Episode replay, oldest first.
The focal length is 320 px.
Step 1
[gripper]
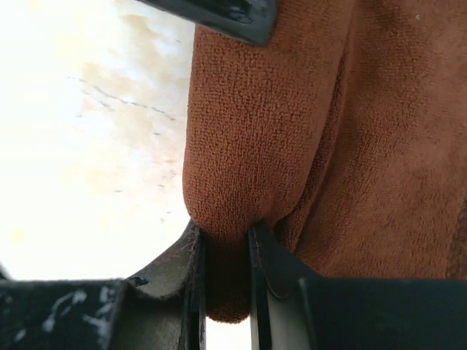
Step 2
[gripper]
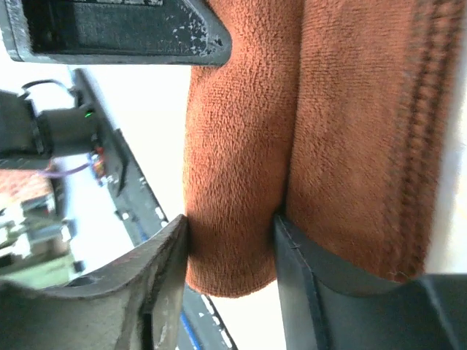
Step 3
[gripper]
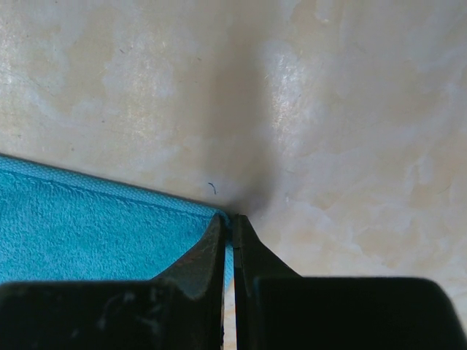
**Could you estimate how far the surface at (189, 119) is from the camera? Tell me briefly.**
129 mm.

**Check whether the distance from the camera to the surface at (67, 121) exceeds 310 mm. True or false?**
False.

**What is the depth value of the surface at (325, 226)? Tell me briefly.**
The surface at (325, 226) sits about 155 mm away.

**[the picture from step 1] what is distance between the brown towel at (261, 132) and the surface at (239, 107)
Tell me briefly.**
Approximately 11 mm.

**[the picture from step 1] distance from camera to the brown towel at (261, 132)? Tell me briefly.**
Roughly 110 mm from the viewpoint.

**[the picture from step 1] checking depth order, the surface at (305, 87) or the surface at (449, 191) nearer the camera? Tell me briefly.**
That would be the surface at (305, 87).

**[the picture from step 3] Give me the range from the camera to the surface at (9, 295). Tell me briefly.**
Approximately 33 mm.

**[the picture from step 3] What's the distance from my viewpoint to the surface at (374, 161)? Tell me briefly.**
Approximately 138 mm.

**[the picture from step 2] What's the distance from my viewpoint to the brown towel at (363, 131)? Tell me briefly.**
Estimated at 119 mm.

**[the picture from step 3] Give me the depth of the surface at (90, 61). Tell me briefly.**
I'd say 118 mm.

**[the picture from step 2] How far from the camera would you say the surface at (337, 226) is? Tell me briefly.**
It's roughly 132 mm from the lens.

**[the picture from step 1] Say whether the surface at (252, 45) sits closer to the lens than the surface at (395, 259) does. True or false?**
True.

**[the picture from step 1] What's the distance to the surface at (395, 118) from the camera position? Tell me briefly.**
Roughly 131 mm.

